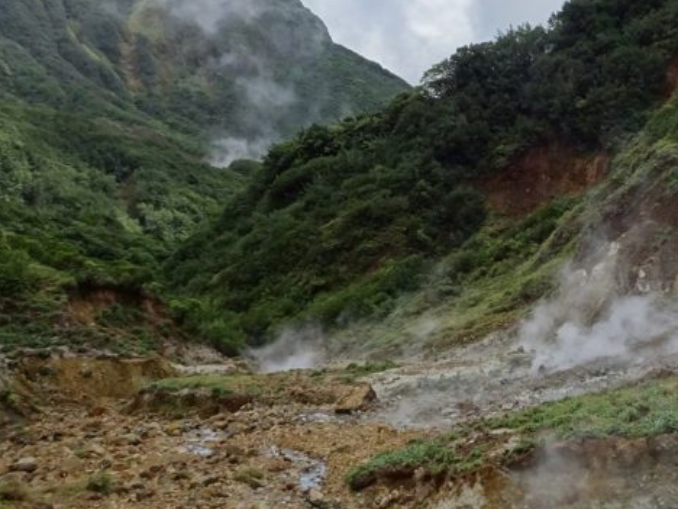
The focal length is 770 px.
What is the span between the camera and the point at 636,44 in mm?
33772

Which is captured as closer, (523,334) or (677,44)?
(523,334)

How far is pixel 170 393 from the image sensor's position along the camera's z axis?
1966 cm

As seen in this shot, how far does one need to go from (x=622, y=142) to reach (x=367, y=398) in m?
19.6

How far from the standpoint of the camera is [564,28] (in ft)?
123

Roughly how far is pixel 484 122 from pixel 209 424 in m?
25.6

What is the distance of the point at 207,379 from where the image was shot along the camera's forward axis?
830 inches

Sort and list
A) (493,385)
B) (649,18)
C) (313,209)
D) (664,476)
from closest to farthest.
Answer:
(664,476), (493,385), (649,18), (313,209)

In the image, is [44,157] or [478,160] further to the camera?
[44,157]

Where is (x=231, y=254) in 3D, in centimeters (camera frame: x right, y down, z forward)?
(-552, -7, 4299)

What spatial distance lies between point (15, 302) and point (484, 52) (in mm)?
26657

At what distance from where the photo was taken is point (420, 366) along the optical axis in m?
20.9

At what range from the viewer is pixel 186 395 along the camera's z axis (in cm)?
1928

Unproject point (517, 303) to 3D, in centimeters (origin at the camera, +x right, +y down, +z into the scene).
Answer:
(561, 154, 2349)

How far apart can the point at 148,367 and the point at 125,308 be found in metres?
4.33

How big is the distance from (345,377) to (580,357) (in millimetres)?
6272

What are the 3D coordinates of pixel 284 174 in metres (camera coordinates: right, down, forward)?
(-2.99, -4.78, 46.71)

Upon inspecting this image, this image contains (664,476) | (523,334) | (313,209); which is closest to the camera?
(664,476)

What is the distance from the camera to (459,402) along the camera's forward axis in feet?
50.6

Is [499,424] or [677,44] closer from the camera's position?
[499,424]

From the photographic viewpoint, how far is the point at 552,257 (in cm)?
2516

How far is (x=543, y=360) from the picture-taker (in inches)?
700

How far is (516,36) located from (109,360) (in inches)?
1085
